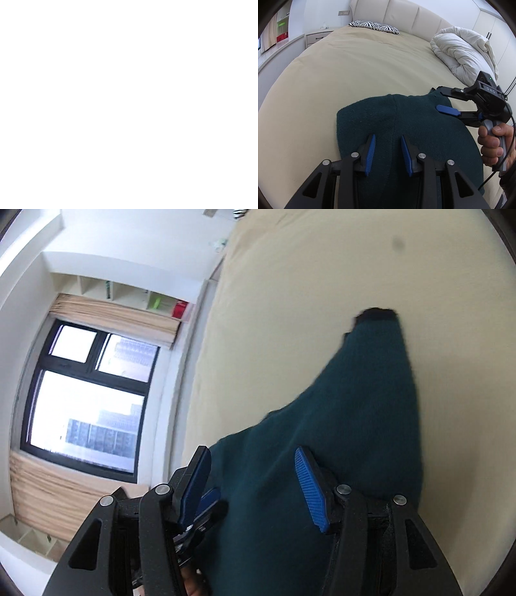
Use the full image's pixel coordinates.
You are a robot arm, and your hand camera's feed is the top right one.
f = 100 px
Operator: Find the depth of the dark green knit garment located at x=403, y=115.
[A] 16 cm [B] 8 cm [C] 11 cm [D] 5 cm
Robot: [A] 16 cm
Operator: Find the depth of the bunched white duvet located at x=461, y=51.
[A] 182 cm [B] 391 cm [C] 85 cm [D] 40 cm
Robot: [D] 40 cm
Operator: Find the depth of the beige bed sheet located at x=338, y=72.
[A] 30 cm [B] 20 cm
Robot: [B] 20 cm
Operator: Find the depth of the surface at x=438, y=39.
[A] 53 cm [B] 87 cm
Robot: [A] 53 cm
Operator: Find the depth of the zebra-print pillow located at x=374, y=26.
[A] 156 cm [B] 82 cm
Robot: [B] 82 cm
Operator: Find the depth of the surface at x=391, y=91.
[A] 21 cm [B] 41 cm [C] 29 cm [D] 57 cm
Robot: [A] 21 cm
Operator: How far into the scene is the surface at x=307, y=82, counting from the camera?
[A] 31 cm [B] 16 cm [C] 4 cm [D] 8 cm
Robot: [B] 16 cm
